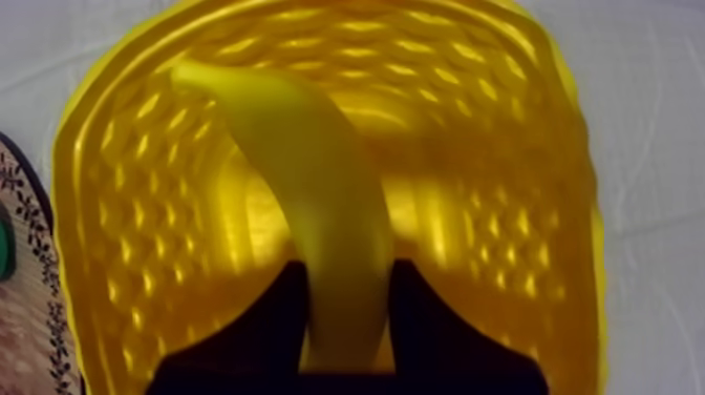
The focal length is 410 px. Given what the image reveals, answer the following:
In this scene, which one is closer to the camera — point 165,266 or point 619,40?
point 165,266

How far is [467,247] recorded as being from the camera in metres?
0.208

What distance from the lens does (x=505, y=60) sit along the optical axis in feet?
0.486

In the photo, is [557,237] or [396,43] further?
[396,43]

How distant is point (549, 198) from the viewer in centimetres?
14.3

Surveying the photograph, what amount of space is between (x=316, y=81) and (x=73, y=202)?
0.132 m

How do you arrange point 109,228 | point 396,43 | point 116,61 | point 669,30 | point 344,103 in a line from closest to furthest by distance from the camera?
point 116,61 → point 109,228 → point 396,43 → point 344,103 → point 669,30

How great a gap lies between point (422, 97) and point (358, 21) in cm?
6.3

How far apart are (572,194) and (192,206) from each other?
0.173m

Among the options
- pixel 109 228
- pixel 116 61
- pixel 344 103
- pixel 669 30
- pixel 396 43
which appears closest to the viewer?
pixel 116 61

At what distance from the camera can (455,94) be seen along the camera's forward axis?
7.33 inches

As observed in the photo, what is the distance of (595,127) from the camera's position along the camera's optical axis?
0.756ft

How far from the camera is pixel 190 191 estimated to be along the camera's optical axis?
0.641 ft

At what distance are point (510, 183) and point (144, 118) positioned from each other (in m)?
0.159

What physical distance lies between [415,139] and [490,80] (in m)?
0.066

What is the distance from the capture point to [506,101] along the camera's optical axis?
160 millimetres

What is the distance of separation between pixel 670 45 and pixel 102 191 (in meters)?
0.379

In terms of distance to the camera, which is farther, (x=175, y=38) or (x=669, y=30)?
(x=669, y=30)

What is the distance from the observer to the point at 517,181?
164 mm

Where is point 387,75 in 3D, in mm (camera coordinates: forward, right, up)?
(196, 12, 61)

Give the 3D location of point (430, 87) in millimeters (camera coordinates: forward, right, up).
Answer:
(195, 33, 55)

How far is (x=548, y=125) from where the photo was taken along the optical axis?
0.449ft

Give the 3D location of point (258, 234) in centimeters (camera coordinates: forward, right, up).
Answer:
(21.6, -5.7, -1.9)
